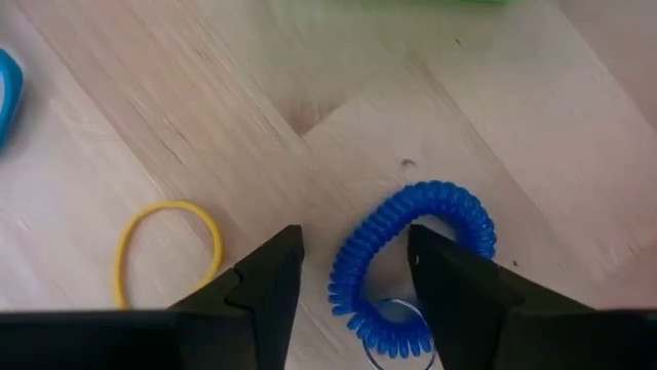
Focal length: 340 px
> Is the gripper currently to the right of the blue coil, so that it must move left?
Nope
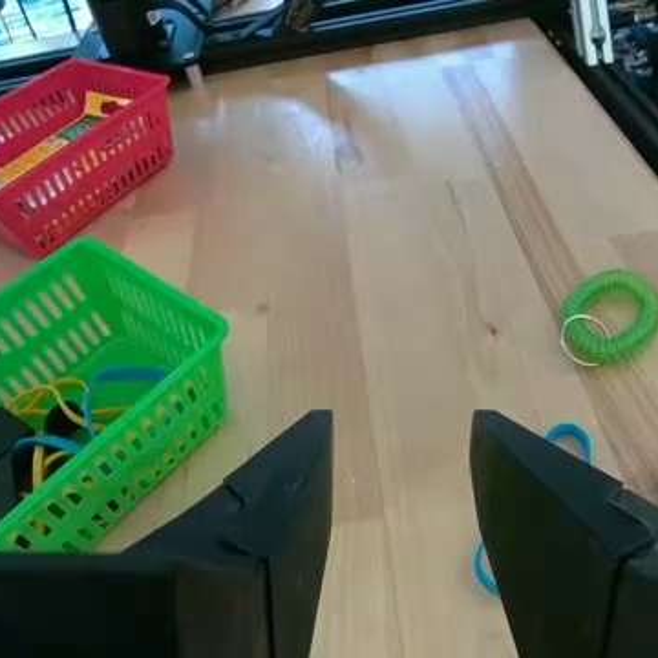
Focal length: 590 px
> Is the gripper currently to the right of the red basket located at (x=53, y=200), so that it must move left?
Yep
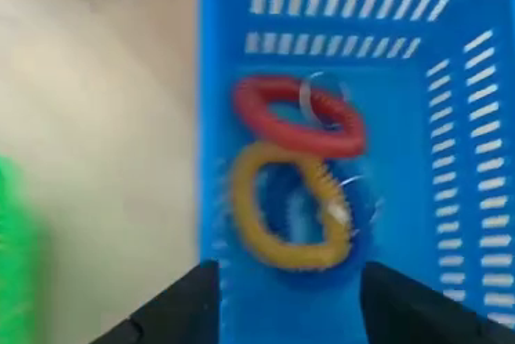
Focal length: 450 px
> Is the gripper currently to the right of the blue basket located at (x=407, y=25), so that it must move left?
Nope
